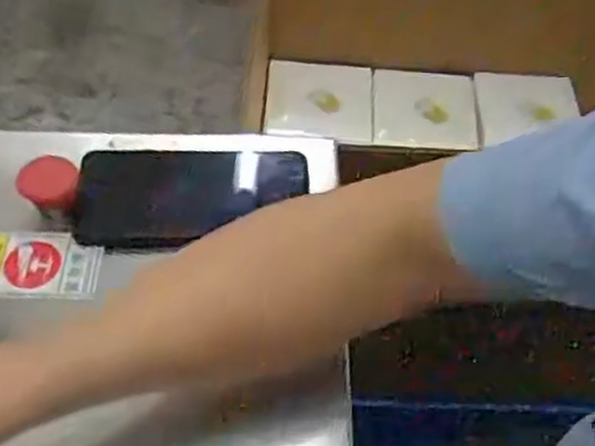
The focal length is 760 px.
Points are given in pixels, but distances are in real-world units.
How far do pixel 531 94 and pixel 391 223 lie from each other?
1.822 feet

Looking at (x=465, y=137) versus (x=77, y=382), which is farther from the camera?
(x=465, y=137)

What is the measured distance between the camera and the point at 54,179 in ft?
1.72

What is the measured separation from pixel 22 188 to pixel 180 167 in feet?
0.35

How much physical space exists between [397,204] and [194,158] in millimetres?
220

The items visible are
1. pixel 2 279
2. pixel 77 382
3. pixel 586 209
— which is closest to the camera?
pixel 586 209

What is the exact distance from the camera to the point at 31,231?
533 millimetres

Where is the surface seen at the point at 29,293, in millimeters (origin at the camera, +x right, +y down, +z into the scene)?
(-170, 44, 493)

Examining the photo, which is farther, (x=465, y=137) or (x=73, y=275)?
(x=465, y=137)

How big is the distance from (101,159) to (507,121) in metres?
0.50

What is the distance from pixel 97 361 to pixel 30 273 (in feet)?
0.54

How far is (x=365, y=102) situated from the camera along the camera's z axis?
833 millimetres

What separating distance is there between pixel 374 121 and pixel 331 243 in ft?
1.65

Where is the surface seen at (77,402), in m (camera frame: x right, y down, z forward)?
(-0.101, 0.082, 0.356)

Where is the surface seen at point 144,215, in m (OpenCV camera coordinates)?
(-0.107, -0.005, 0.536)

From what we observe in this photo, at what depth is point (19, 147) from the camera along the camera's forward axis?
21.58 inches

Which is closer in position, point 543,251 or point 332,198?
point 543,251

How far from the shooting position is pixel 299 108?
0.84m

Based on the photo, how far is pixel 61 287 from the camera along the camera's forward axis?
49.4 cm

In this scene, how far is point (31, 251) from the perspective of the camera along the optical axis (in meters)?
0.51

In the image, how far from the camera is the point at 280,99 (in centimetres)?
84.0

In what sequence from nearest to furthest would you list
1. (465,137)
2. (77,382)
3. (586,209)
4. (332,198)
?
(586,209), (77,382), (332,198), (465,137)

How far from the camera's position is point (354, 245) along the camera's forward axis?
0.38m
